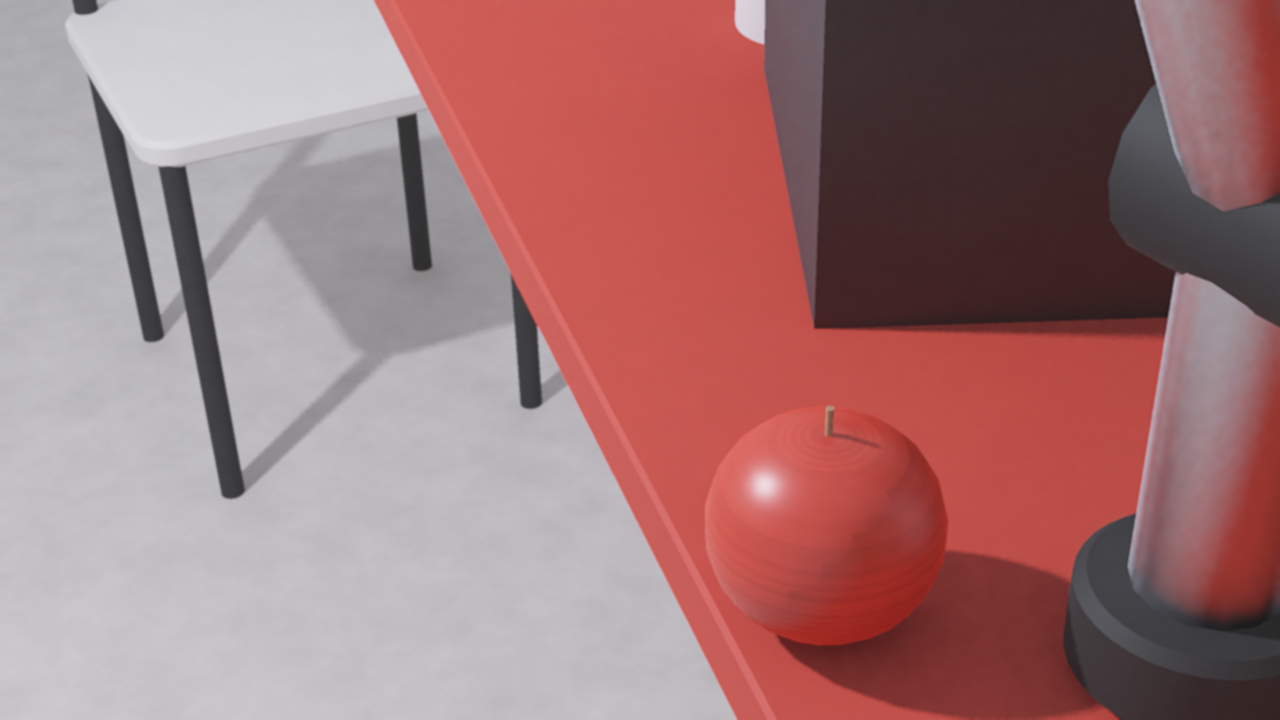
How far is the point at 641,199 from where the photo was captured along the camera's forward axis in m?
0.848

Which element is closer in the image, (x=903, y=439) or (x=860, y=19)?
(x=903, y=439)

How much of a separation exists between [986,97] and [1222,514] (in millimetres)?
231

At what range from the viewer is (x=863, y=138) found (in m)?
0.702

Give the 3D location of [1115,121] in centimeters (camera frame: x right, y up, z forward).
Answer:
(18.5, 9.3, 70.1)

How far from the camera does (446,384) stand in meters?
2.274

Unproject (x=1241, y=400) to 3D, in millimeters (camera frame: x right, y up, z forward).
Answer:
(166, -11, 496)

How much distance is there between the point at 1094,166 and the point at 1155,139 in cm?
23.4

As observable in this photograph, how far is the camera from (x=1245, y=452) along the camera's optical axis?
0.505 meters

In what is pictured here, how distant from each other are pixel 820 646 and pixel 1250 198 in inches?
8.37

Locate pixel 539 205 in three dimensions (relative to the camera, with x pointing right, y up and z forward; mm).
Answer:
(-47, 73, 846)

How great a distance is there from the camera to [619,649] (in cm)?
186.0

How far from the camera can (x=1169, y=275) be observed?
740mm

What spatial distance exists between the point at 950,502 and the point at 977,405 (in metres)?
0.064

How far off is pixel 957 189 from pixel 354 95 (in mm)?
1294

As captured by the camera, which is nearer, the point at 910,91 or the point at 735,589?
the point at 735,589

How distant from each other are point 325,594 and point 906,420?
134.5 centimetres

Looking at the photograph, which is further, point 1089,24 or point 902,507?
point 1089,24

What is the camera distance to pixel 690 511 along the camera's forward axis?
2.135ft

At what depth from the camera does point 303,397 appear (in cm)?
225.8

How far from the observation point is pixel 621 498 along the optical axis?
2.071m
